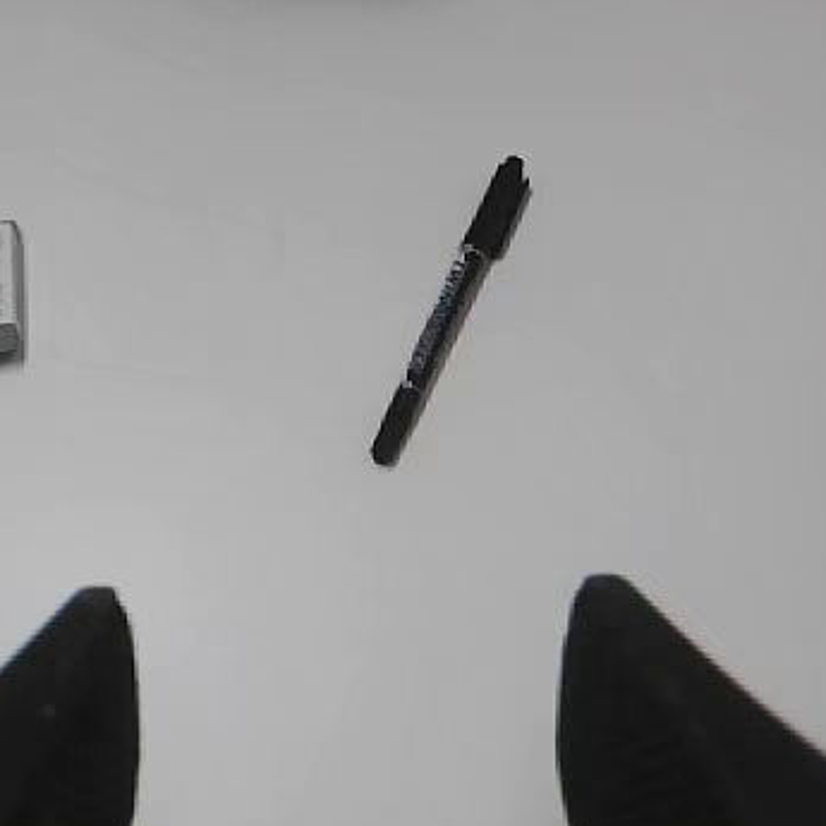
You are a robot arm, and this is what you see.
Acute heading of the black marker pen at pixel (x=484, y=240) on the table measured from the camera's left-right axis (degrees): 67
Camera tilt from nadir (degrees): 32
